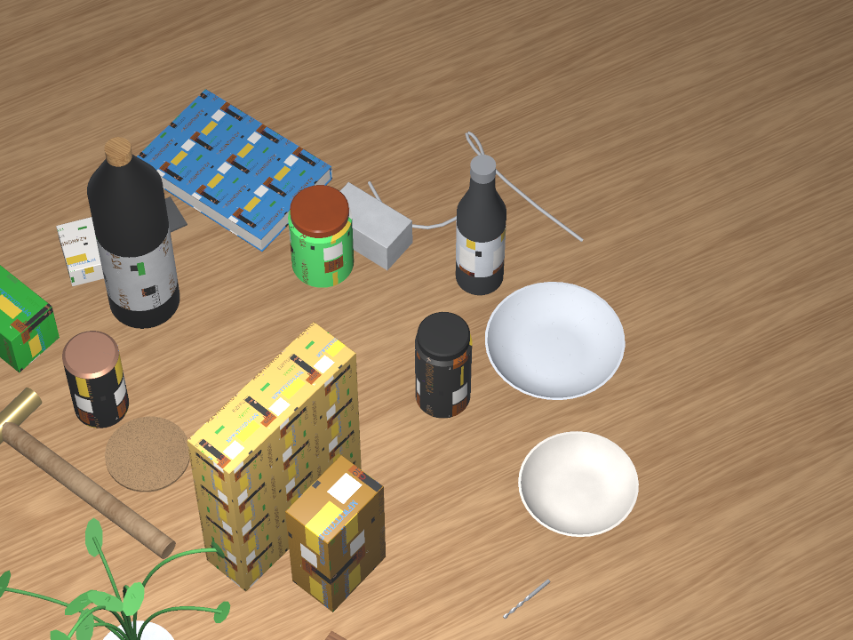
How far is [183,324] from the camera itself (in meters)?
2.950

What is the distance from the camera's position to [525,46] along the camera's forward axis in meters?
3.189

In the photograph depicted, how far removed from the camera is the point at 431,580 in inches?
108.62

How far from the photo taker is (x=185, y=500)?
2.816 m

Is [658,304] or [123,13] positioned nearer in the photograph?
[658,304]

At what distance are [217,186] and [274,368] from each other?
0.505 m

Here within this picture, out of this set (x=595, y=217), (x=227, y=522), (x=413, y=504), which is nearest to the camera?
(x=227, y=522)

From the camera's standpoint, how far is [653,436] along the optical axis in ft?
9.394

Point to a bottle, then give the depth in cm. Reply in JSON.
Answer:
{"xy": [481, 231], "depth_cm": 285.7}

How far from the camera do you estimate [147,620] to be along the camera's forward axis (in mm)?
2524

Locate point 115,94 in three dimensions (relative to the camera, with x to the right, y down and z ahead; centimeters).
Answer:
(-40.8, -29.6, 314.5)

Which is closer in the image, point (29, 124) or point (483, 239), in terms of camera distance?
point (483, 239)

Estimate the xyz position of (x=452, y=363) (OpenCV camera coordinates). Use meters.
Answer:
(0.030, 0.050, 2.772)

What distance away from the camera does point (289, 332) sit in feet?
9.659

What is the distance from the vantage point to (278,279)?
9.797ft

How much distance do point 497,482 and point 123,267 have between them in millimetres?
511

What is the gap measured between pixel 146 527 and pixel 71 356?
0.710 feet

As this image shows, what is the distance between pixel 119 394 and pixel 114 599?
430 mm
